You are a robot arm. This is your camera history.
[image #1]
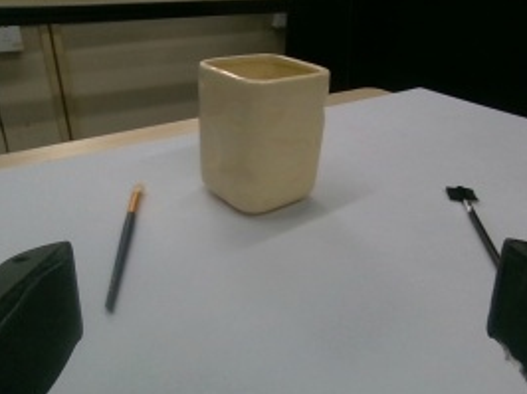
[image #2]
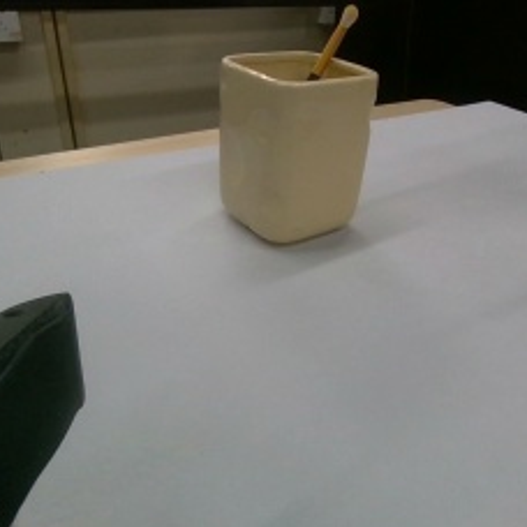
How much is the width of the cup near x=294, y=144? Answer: The physical width of the cup near x=294, y=144 comes out to 9.7 centimeters.
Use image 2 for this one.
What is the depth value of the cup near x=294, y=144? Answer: The distance between the lens and the cup near x=294, y=144 is 29.9 centimeters.
